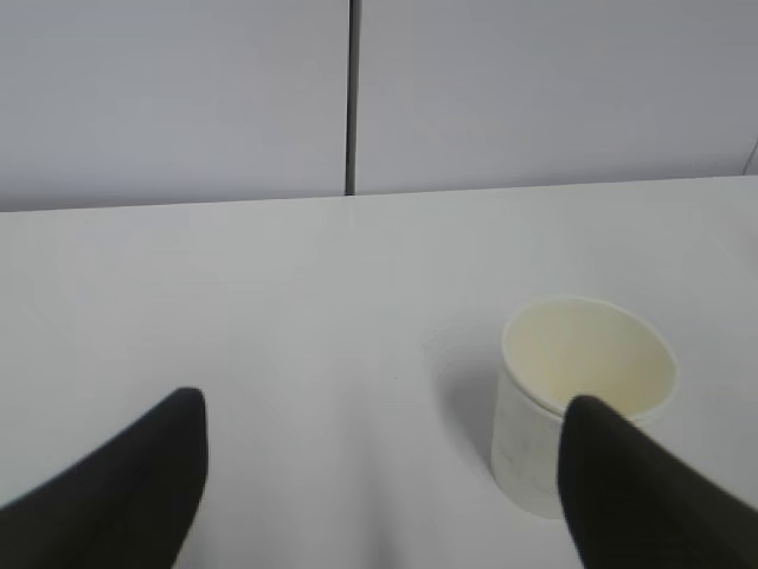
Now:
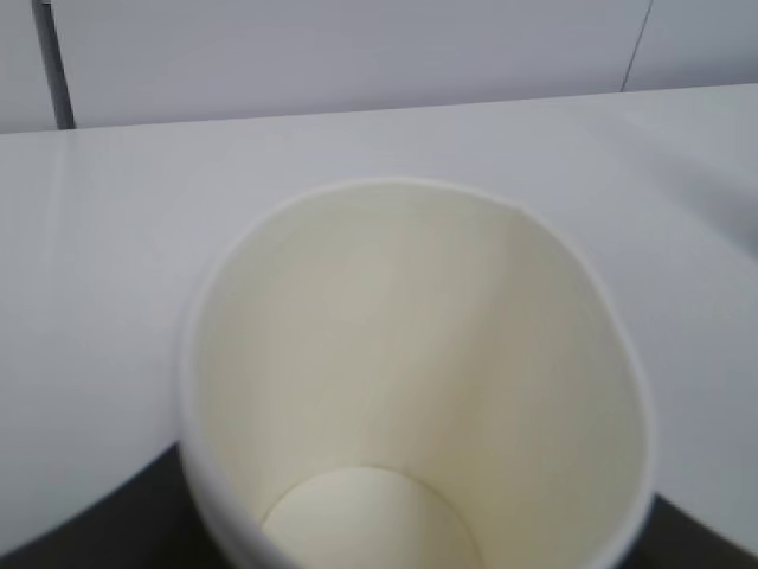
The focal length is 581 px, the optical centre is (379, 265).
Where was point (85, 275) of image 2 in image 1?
[380, 301]
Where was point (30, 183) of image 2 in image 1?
[338, 241]
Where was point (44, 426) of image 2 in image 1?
[381, 374]
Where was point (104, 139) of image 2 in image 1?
[369, 210]
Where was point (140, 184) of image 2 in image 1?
[395, 244]
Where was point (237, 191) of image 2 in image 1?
[450, 252]
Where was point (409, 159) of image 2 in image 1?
[559, 233]
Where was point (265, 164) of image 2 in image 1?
[465, 232]
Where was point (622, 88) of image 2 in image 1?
[743, 168]
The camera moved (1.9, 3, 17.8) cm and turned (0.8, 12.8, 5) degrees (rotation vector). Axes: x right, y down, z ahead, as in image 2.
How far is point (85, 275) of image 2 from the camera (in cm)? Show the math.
Match in image 1: (380, 301)
Lens distortion: small
With the camera's turn undone = (380, 301) rotated by (-0.8, -12.8, -5) degrees = (252, 316)
Parallax in x = 252 − 85 = 167 px
Pixels from centre = 252 − 379 = -127 px
Depth = (focal length × move right − pixels from centre × move ahead) / parallax = (581 × 1.9 − (-127) × 17.8) / 167 = (1103.9 − (-2260.6)) / 167 = 3364.5 / 167 = 20.1 cm
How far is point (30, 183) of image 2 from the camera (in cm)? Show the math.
Match in image 1: (338, 241)
Lens distortion: small
With the camera's turn undone = (338, 241) rotated by (-0.8, -12.8, -5) degrees = (202, 258)
Parallax in x = 202 − 30 = 172 px
Pixels from centre = 202 − 379 = -177 px
Depth = (focal length × move right − pixels from centre × move ahead) / parallax = (581 × 1.9 − (-177) × 17.8) / 172 = (1103.9 − (-3150.6)) / 172 = 4254.5 / 172 = 24.7 cm
